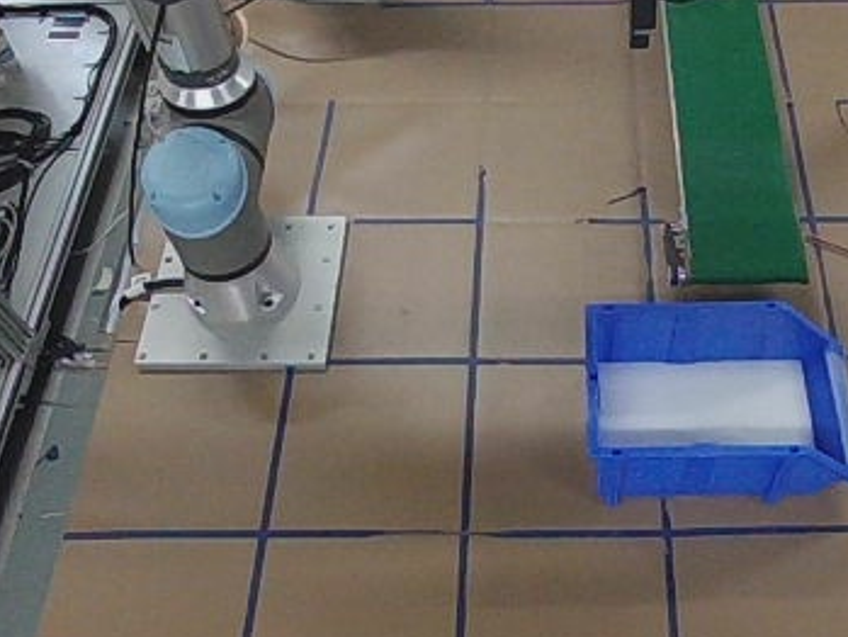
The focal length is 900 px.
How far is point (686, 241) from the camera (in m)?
1.18
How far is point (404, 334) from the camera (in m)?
1.21
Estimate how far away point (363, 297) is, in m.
1.23
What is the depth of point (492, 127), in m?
1.39
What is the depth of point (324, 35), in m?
1.49
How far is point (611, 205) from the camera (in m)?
1.31
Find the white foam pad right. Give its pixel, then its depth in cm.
(718, 399), 111.3 cm
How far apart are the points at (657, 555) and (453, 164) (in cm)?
67.7
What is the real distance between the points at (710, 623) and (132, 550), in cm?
67.8
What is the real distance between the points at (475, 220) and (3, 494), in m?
1.36
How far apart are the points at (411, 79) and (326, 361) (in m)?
0.54
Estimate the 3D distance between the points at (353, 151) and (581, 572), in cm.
74.5
